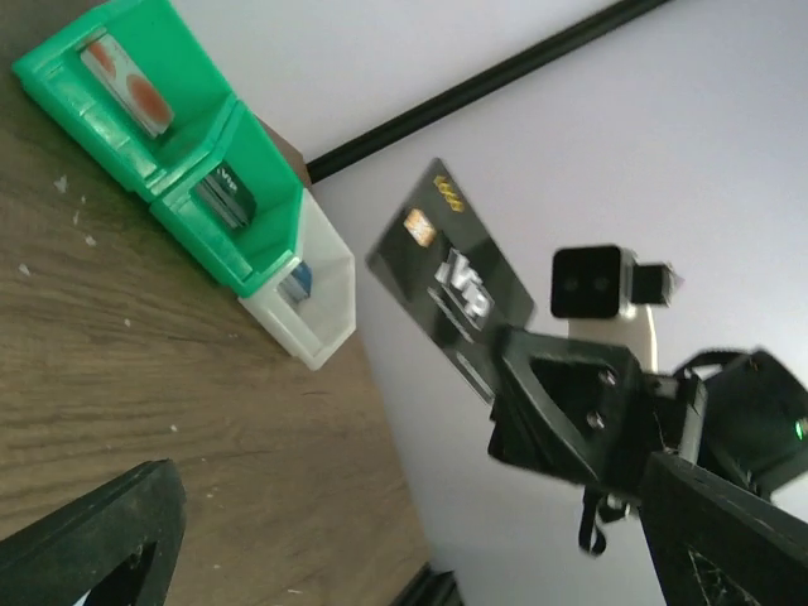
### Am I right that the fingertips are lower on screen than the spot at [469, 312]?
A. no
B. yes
B.

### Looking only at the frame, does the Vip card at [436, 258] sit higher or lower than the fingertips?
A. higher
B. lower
A.

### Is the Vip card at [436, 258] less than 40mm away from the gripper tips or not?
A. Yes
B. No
B.

